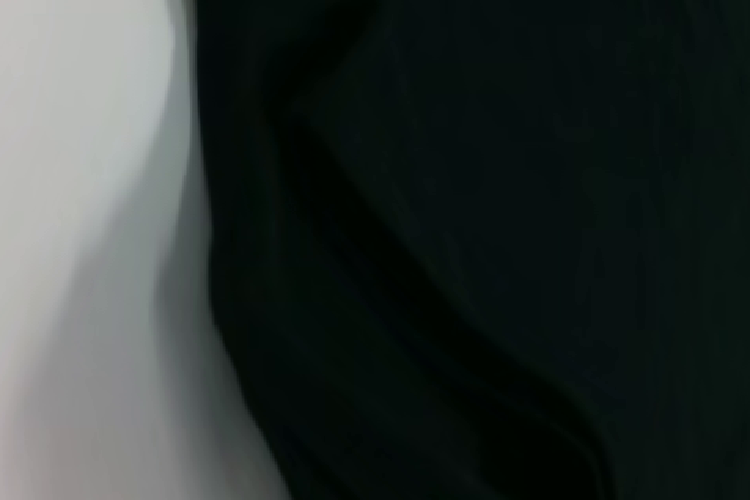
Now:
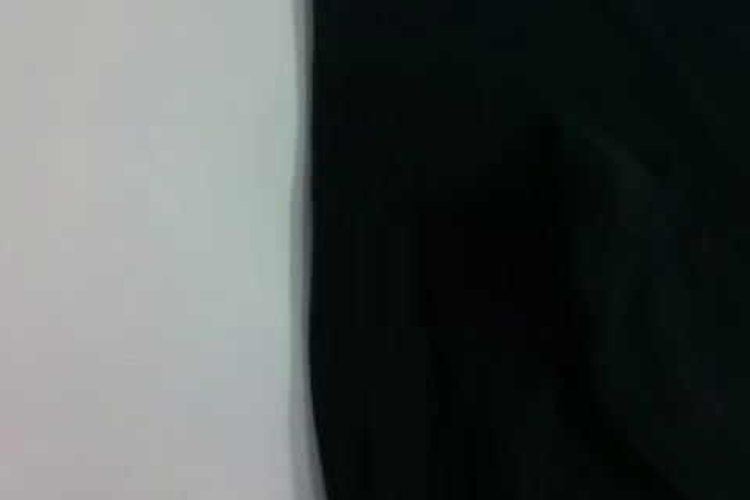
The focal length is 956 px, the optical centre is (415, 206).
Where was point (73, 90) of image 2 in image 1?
out of view
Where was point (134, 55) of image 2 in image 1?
out of view
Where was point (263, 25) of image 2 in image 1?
out of view
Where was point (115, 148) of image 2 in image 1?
out of view
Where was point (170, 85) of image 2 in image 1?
out of view
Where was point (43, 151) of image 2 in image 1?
out of view
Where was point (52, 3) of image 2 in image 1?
out of view
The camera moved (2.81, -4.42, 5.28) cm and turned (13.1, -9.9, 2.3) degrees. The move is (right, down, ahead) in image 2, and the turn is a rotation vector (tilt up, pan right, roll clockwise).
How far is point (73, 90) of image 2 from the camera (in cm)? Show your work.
Same point in image 1: out of view, so can't triangulate
Depth ≈ 21.2 cm
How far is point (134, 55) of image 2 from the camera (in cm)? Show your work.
Same point in image 1: out of view, so can't triangulate
Depth ≈ 22.8 cm
